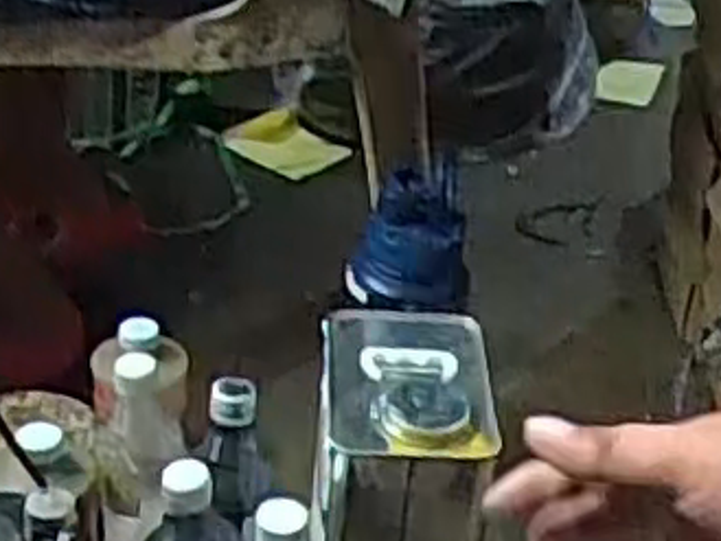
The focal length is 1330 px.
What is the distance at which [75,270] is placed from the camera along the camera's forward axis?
1302 millimetres

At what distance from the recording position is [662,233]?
54.51 inches

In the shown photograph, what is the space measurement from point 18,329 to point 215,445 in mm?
285

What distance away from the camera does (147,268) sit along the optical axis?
1325mm

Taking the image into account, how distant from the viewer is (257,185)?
5.013 feet

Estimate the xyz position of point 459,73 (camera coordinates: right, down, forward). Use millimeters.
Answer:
(118, -236, 1598)

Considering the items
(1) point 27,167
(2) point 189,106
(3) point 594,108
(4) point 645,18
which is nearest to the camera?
(1) point 27,167

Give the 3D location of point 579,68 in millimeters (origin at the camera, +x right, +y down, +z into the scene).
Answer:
(284, -261, 1727)

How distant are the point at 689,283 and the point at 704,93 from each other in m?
0.23

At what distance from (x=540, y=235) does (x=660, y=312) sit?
171 mm

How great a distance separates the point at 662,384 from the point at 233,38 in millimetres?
592

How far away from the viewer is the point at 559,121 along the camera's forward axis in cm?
170.0

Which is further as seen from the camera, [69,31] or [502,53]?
[502,53]

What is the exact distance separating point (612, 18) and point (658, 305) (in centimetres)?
77.9

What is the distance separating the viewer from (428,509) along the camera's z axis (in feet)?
2.94

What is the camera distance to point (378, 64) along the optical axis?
978mm

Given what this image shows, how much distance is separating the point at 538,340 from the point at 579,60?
472 millimetres

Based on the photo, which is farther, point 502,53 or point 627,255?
point 502,53

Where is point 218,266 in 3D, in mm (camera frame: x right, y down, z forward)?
(-147, -4, 1373)

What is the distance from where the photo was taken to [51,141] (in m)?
1.39

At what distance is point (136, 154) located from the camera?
5.116ft

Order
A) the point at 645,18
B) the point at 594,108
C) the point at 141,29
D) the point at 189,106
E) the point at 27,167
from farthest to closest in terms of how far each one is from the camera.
the point at 645,18 > the point at 594,108 > the point at 189,106 > the point at 27,167 > the point at 141,29

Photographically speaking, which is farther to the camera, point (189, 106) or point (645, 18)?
point (645, 18)
